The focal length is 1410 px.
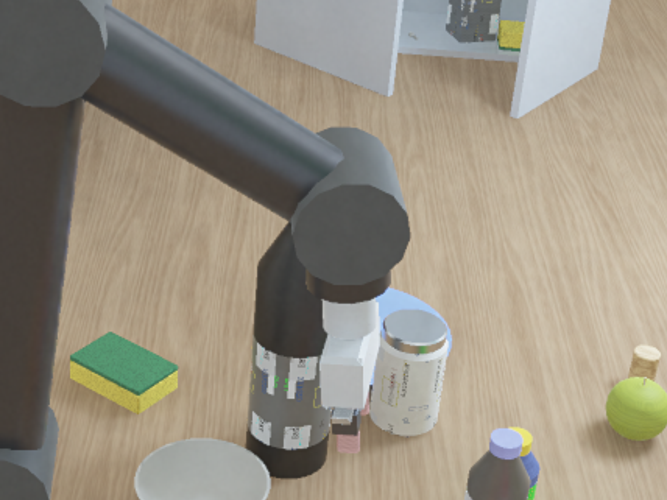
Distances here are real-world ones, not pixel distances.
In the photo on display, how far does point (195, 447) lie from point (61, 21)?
0.63 m

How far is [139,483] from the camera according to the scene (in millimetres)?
1403

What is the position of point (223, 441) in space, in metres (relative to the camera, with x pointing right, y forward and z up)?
(-0.114, 1.463, -0.199)

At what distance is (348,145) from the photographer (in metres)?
1.09

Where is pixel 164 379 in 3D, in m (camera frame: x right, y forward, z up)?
(-0.189, 1.572, -0.144)

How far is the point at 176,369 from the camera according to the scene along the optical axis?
1584mm

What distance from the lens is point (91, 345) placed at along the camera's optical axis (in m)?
1.60

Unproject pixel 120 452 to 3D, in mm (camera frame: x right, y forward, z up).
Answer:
(-226, 1496, -215)

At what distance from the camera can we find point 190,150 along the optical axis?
3.357 ft

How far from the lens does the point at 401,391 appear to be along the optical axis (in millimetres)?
1523

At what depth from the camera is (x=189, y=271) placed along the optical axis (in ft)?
5.97

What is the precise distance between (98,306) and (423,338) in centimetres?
44.9

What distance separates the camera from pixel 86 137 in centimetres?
212.3

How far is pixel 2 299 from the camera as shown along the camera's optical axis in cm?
106.9
